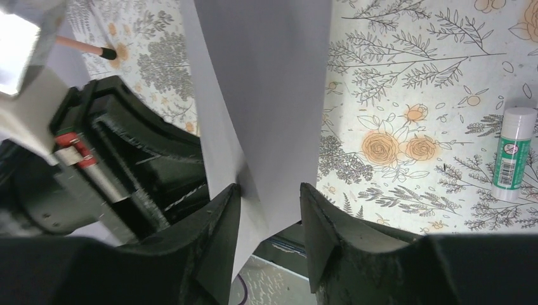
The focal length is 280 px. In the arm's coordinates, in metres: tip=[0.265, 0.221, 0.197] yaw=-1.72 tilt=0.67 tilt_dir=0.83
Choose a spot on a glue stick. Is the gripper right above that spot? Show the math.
Glue stick: at (520, 117)
Where the gripper would land: (371, 96)
Gap right in the image ≈ 0.120 m
Gap up in the image ≈ 0.009 m (measured parallel to the ground, though from here the point appears below the landing spot)
Image right, in the arm's axes = (cos(yaw), sin(yaw)) = (cos(-1.72), sin(-1.72)) = (-0.149, -0.989)
Image up, in the arm's axes = (-sin(yaw), cos(yaw)) = (0.989, -0.149)
Move = gap right · image right + gap up · image up = 0.120 · (-0.149, -0.989) + 0.009 · (0.989, -0.149) = (-0.009, -0.120) m
New position = tip + move = (0.265, 0.221) + (-0.009, -0.120) = (0.256, 0.101) m
Length of the move = √((-0.009)² + (-0.120)²) = 0.120 m
Lined up (within 0.02 m)? 0.120 ≥ 0.02, so no
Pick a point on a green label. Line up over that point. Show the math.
Green label: at (512, 149)
Where the gripper would land: (371, 96)
Gap right in the image ≈ 0.125 m
Gap up in the image ≈ -0.019 m
Image right, in the arm's axes = (cos(yaw), sin(yaw)) = (cos(-1.72), sin(-1.72)) = (-0.149, -0.989)
Image up, in the arm's axes = (-sin(yaw), cos(yaw)) = (0.989, -0.149)
Move = gap right · image right + gap up · image up = 0.125 · (-0.149, -0.989) + (-0.019) · (0.989, -0.149) = (-0.037, -0.121) m
New position = tip + move = (0.265, 0.221) + (-0.037, -0.121) = (0.228, 0.100) m
Length of the move = √((-0.037)² + (-0.121)²) = 0.127 m
Lined up before the move (within 0.02 m)? 0.127 ≥ 0.02, so no
